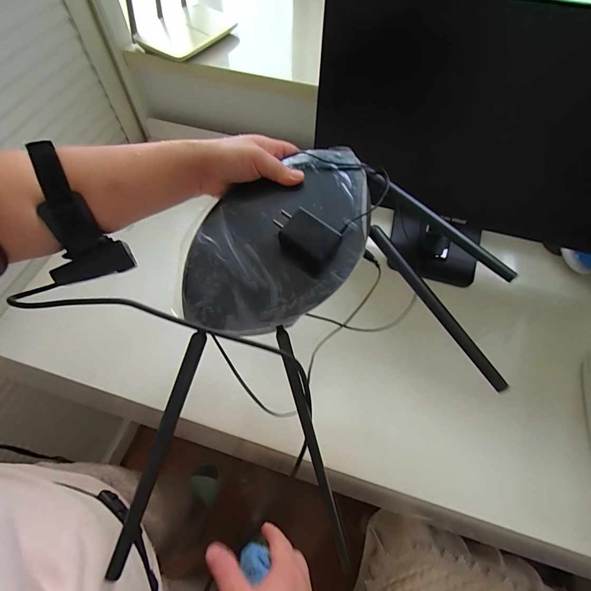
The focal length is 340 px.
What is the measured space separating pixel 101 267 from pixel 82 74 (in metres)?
0.580

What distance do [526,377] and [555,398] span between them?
0.046 meters

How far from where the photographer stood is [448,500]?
447 millimetres

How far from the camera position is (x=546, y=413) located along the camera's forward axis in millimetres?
515

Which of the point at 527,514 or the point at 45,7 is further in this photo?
the point at 45,7

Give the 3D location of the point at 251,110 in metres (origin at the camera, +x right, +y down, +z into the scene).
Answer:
(-0.092, -0.390, 0.709)

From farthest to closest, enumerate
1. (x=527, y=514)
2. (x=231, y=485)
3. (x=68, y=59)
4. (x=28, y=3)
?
(x=231, y=485), (x=68, y=59), (x=28, y=3), (x=527, y=514)

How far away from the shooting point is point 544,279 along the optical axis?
2.058 ft

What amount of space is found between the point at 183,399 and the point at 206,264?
0.414 feet

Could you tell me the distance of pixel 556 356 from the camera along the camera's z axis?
1.827 feet

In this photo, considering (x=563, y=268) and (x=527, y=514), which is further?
(x=563, y=268)

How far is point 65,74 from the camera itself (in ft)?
2.088

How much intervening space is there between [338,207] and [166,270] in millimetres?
389

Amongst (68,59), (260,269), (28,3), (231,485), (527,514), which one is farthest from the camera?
(231,485)

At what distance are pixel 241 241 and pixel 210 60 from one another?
0.533 meters

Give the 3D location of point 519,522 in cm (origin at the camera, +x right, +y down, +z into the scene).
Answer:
(28.9, 29.3, 43.5)

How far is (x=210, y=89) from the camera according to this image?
689mm

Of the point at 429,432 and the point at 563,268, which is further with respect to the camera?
the point at 563,268

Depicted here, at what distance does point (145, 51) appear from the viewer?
25.87 inches

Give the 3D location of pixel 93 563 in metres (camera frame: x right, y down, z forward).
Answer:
(-0.154, 0.205, 0.258)

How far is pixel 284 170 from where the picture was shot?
341mm

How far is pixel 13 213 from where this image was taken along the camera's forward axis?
0.272 metres

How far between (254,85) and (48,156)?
46.4cm
